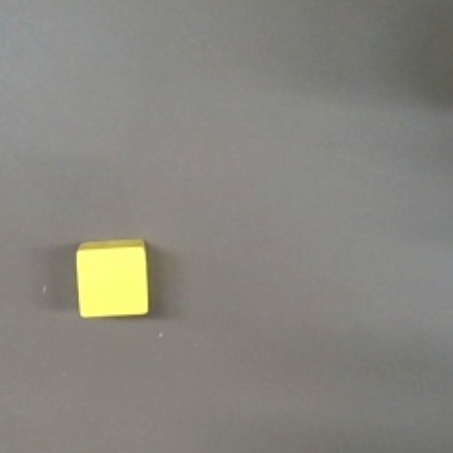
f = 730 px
- the yellow block breadth: 4.9 cm
- lens-to-yellow block distance: 51.4 cm
